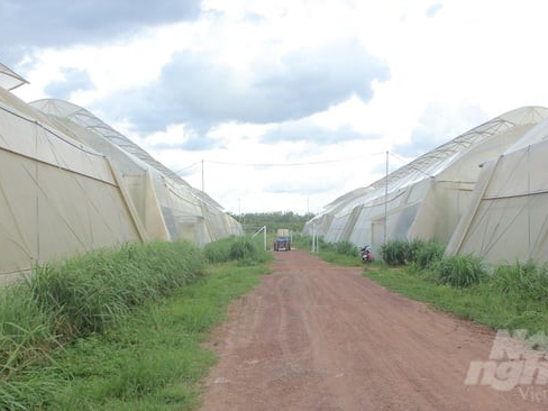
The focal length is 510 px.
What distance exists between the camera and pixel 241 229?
6182 centimetres

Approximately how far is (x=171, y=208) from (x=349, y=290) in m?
12.3

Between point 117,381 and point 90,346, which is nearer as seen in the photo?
point 117,381

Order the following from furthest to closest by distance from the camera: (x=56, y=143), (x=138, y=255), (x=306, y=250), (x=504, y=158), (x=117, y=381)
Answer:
(x=306, y=250)
(x=504, y=158)
(x=56, y=143)
(x=138, y=255)
(x=117, y=381)

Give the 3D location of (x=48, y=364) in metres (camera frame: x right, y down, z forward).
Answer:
(-2.56, 1.81, 5.65)

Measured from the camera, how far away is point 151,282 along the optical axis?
10152mm

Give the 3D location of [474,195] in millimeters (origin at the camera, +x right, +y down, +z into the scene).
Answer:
(6697, -319, 17318)

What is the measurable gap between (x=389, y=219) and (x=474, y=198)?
27.5 feet

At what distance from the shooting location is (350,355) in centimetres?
673

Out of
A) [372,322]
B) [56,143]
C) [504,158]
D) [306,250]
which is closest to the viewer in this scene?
[372,322]

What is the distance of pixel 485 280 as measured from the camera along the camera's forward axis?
40.9ft

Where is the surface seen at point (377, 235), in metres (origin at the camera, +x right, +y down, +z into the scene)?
(5.43, 1.56, 26.88)

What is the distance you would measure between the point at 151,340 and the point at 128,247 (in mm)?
4295

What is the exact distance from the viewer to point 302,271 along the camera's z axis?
2009cm

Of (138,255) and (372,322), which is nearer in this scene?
(372,322)

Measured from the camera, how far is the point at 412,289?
13.4 metres

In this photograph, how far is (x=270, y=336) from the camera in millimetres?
8013

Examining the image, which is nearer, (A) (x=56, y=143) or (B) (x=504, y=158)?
(A) (x=56, y=143)

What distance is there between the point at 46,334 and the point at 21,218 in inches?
163

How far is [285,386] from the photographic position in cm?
541

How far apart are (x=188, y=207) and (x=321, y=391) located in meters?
25.6

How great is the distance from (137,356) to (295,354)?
6.81ft

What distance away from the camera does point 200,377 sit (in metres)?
5.72
